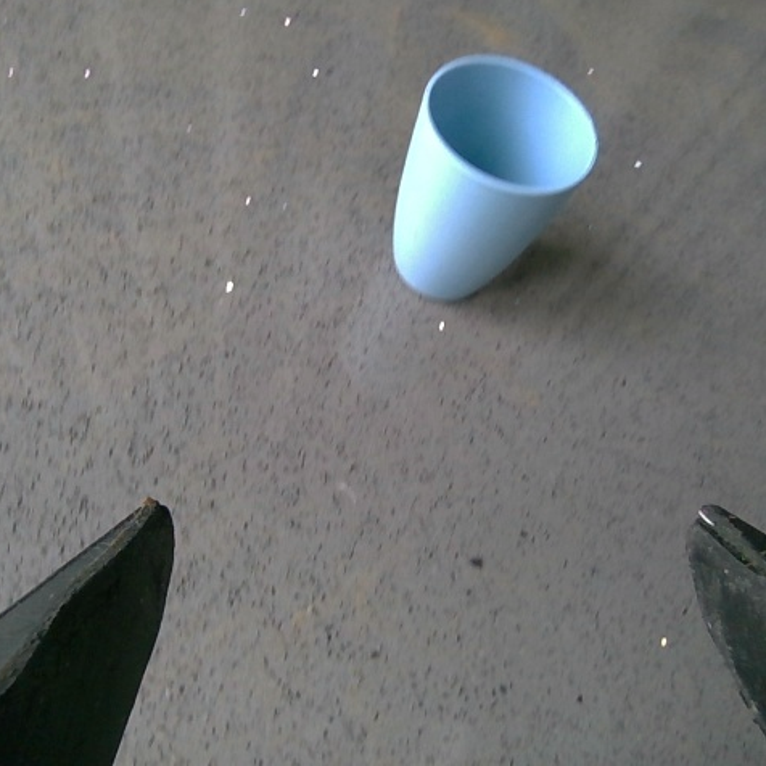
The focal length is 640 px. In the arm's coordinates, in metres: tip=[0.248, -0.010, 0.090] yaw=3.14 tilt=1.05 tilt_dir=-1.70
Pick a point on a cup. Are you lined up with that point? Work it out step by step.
Cup: pixel (504, 145)
Where the gripper would land if lowered straight down: (276, 658)
Offset right in the picture: about 0.083 m
Offset up in the picture: about 0.227 m
Picture right, in the arm's axes = (cos(yaw), sin(yaw)) = (cos(3.14), sin(3.14)) = (-1.000, 0.002)
Picture up, in the arm's axes = (-sin(yaw), cos(yaw)) = (-0.002, -1.000)
Move = offset right * picture right + offset up * picture up = 0.083 * (-1.000, 0.002) + 0.227 * (-0.002, -1.000) = (-0.083, -0.227) m
Target = tip + move = (0.248, -0.010) + (-0.083, -0.227) = (0.165, -0.237) m
Distance to move = sqrt((-0.083)^2 + (-0.227)^2) = 0.242 m
Lined up (within 0.02 m)? 0.242 >= 0.02, so no
